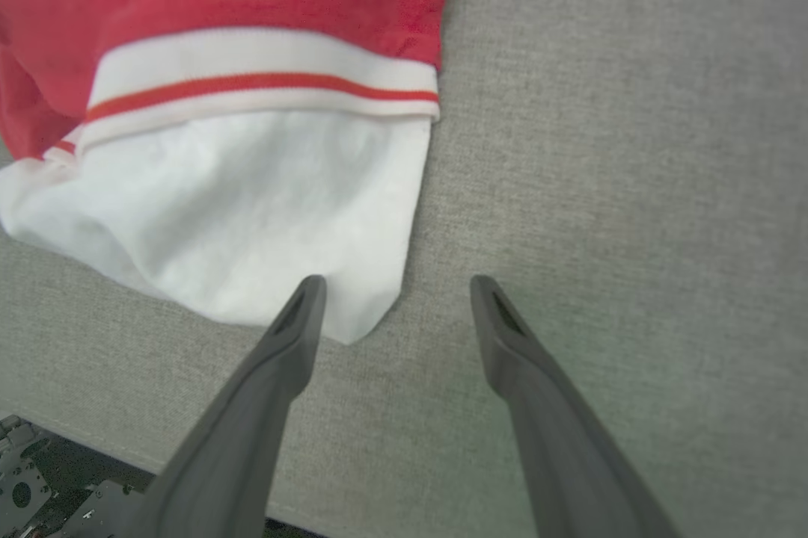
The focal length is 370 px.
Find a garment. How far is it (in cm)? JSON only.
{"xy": [214, 122], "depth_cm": 8.6}
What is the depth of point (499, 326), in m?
0.086
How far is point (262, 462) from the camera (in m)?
0.066
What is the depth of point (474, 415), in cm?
12.0
